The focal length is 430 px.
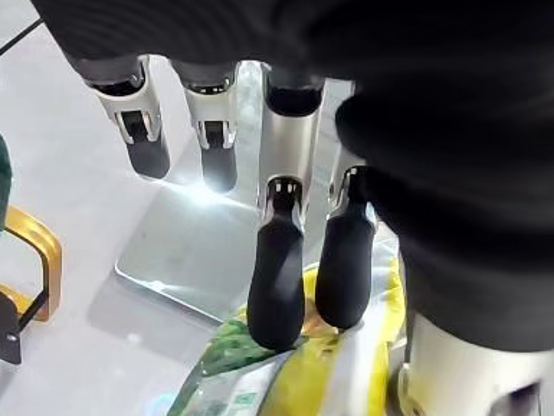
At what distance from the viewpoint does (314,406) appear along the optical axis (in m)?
0.108

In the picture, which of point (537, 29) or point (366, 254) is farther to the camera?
point (366, 254)

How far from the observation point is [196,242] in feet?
1.469

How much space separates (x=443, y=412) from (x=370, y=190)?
0.080 meters

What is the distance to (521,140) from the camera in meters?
0.066

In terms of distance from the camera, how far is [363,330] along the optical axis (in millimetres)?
128

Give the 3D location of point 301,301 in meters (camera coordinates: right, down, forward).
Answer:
(0.007, 0.027, 0.122)

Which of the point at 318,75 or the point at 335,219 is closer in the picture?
the point at 318,75

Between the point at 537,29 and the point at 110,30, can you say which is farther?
the point at 110,30

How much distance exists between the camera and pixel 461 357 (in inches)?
4.44

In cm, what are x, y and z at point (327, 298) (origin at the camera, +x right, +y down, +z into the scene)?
(1.5, 2.7, 12.8)

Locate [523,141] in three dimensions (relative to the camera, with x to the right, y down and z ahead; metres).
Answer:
(0.036, -0.009, 0.066)

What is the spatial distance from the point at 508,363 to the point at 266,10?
0.099 metres

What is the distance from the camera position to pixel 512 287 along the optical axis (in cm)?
8.3

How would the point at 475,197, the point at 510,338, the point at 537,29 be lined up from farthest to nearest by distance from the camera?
the point at 510,338, the point at 475,197, the point at 537,29

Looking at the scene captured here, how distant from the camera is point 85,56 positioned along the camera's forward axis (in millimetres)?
90

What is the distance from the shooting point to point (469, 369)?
0.375ft

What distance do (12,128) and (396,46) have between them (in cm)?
46.8

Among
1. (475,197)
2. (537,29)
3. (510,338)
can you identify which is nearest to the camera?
(537,29)

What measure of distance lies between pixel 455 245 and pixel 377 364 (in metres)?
0.055

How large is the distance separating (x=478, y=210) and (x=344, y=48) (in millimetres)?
36

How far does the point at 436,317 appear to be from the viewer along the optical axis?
108mm

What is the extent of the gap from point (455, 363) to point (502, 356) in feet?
0.042
